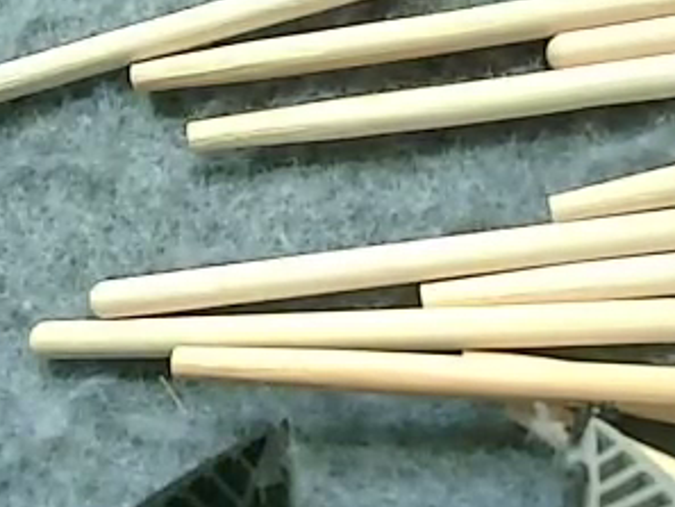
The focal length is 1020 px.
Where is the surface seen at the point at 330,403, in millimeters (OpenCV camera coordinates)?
(-1, 21, 143)

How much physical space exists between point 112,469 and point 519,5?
8.7 cm

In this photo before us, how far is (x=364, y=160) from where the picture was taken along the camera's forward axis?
0.486ft

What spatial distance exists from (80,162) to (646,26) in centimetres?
8.5

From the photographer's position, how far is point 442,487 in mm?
138

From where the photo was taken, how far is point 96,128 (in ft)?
0.52

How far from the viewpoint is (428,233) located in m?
0.14

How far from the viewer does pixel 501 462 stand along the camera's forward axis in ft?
0.45

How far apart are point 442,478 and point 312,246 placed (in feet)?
0.12

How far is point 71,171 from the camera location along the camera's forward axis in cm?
15.8

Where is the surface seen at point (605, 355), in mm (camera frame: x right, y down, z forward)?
(35, 13, 135)

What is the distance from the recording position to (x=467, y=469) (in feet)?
0.45

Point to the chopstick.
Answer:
(555,258)

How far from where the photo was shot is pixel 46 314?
6.10 inches

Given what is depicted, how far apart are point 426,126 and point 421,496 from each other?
2.01 inches

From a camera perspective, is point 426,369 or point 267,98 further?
point 267,98
